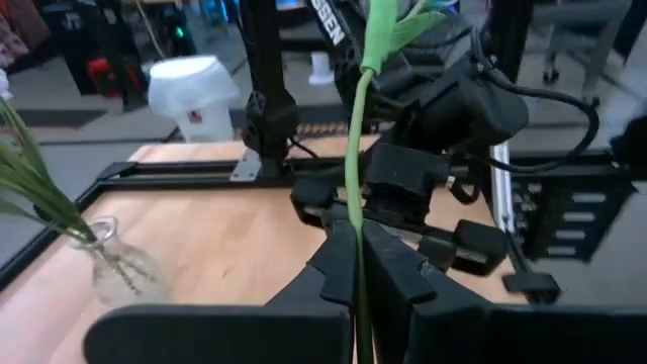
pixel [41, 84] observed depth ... 443 cm
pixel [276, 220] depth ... 55 cm
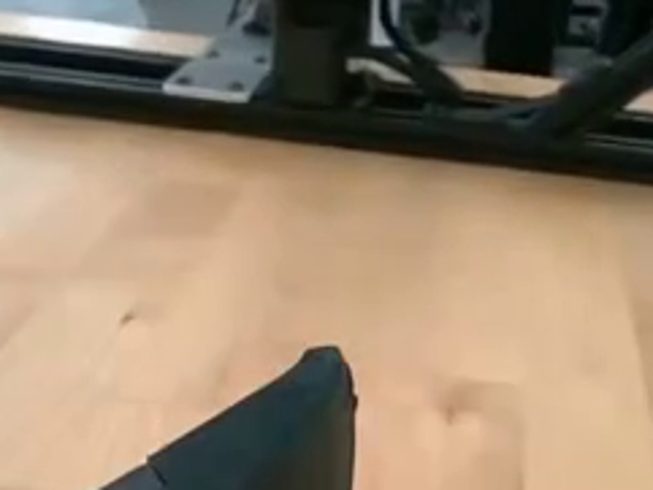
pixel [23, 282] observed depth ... 38 cm
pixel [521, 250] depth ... 42 cm
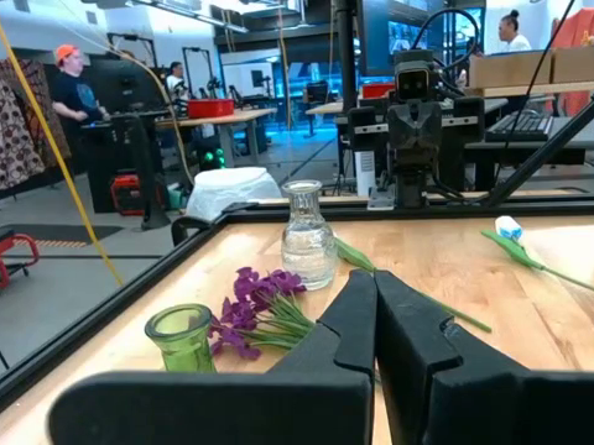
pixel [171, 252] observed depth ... 67 cm
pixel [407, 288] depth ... 9 cm
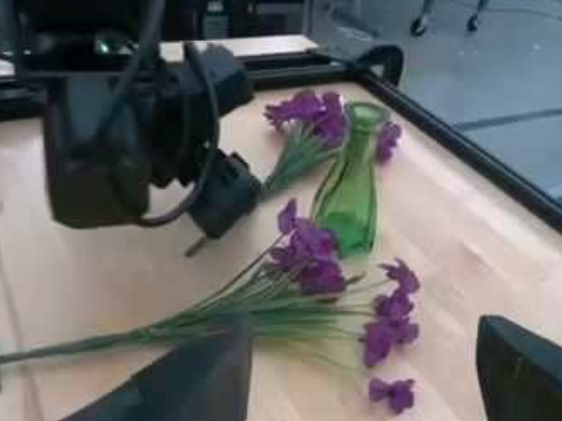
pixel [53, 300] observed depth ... 40 cm
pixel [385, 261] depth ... 48 cm
